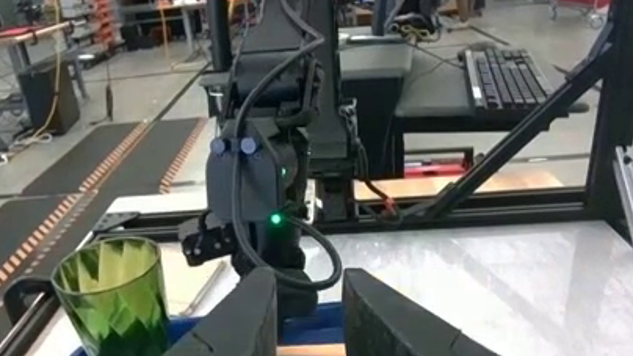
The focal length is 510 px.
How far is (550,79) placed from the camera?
107.9cm

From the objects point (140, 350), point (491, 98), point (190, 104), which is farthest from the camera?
point (190, 104)

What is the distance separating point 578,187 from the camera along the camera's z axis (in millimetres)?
771

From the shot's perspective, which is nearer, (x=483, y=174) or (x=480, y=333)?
(x=480, y=333)

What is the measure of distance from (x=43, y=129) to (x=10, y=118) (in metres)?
0.58

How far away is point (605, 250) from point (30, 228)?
2883 millimetres

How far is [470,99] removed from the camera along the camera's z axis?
3.427ft

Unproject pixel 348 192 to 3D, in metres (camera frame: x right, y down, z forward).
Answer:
(0.043, 0.020, 0.719)

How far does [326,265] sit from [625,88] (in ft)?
1.39

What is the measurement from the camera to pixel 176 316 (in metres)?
0.58

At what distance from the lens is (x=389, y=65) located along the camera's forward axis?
44.18 inches

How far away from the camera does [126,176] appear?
3320mm

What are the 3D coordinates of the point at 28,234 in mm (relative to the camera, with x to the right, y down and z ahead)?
(-1602, 312, 2656)

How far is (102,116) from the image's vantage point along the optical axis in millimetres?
4702

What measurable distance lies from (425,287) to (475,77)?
26.19 inches

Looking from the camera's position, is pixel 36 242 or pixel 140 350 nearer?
pixel 140 350

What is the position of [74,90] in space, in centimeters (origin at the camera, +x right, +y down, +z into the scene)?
(-240.4, -87.3, 484.2)

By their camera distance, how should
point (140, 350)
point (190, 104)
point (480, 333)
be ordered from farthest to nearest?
point (190, 104)
point (480, 333)
point (140, 350)

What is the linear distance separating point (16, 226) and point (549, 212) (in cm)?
290.7

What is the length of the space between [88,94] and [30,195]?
7.549 ft

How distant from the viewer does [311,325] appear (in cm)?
54.7

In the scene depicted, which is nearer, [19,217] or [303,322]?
[303,322]

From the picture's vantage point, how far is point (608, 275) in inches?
24.28
